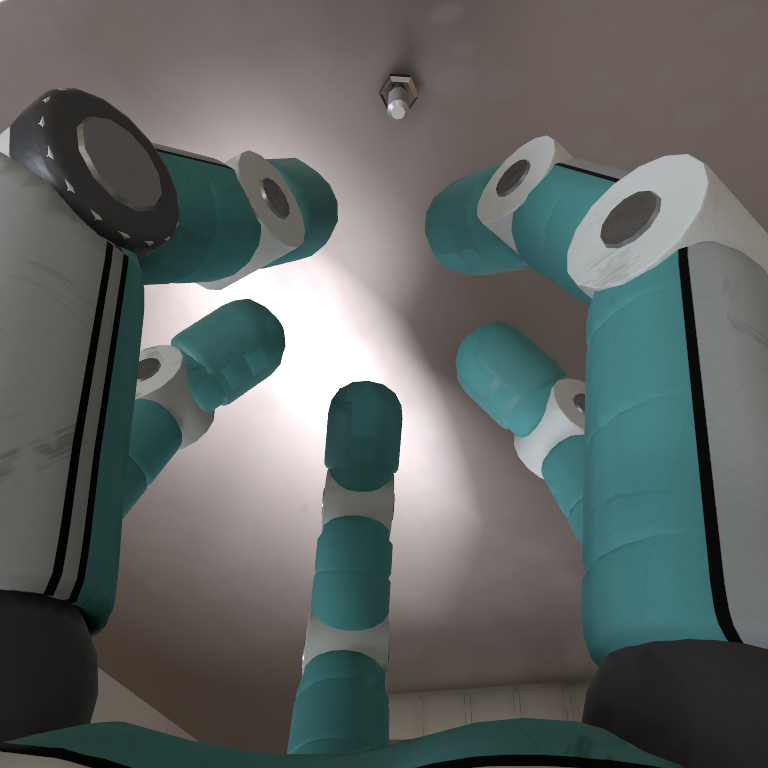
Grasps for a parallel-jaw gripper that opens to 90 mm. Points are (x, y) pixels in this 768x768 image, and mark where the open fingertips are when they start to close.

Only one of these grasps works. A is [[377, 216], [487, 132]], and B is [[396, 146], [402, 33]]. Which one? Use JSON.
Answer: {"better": "B", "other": "misses"}

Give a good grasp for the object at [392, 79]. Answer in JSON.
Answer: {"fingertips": [[398, 133], [401, 48]]}

